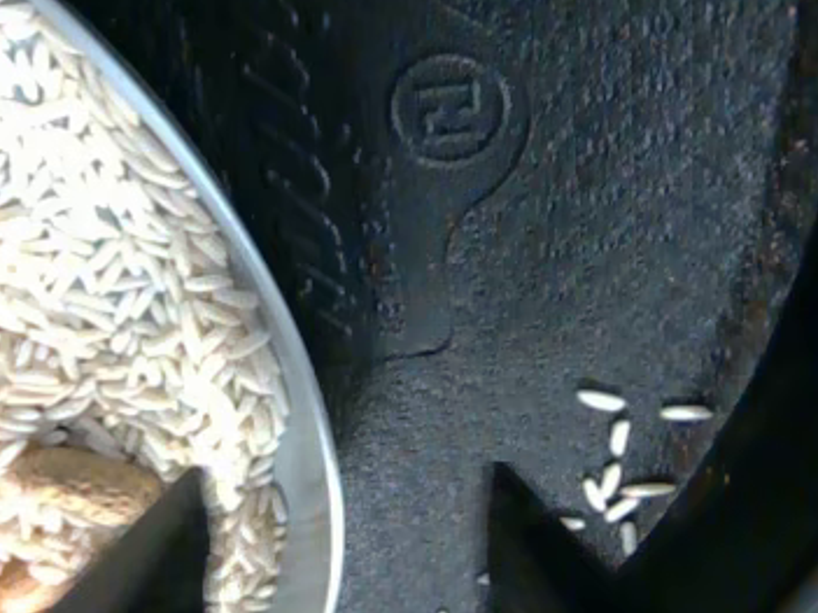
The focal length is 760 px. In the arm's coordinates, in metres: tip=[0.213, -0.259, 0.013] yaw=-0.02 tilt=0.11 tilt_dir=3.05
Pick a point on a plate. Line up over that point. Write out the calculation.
Plate: at (313, 458)
Spot straight below the gripper: (361, 406)
Error right in the image ≈ -0.007 m
Error up in the image ≈ -0.006 m
Image right, in the arm's axes = (cos(yaw), sin(yaw)) = (cos(-0.02), sin(-0.02)) = (1.000, -0.020)
Image up, in the arm's axes = (-sin(yaw), cos(yaw)) = (0.020, 1.000)
Move = error right × image right + error up × image up = -0.007 × (1.000, -0.020) + (-0.006) × (0.020, 1.000) = (-0.007, -0.006) m
Target = tip + move = (0.213, -0.259) + (-0.007, -0.006) = (0.206, -0.265) m
Length of the move = √((-0.007)² + (-0.006)²) = 0.009 m
Lined up before the move (within 0.02 m)? 0.009 < 0.02, so yes
